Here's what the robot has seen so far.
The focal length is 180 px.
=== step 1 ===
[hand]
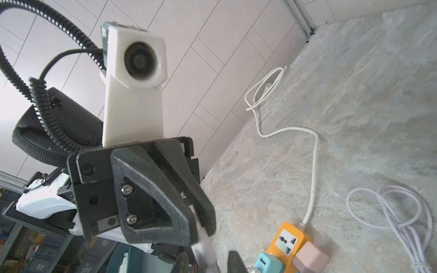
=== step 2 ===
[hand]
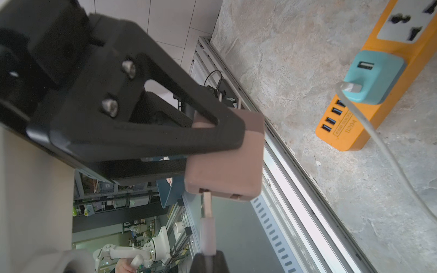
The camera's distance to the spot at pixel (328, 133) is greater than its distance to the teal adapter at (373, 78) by 7.0 centimeters.
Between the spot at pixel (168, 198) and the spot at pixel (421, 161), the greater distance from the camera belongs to the spot at pixel (168, 198).
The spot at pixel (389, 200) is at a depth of 22.2 centimeters.
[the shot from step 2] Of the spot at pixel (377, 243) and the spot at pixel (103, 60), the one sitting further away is the spot at pixel (377, 243).
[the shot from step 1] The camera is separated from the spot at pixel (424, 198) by 26.6 centimeters.
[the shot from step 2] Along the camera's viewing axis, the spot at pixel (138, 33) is 9.7 centimeters out.
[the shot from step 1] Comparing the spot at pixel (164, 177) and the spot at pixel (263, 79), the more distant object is the spot at pixel (263, 79).
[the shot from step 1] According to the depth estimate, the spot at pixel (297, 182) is 42.1 centimeters from the camera.
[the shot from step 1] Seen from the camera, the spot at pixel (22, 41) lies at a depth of 52.5 centimeters.
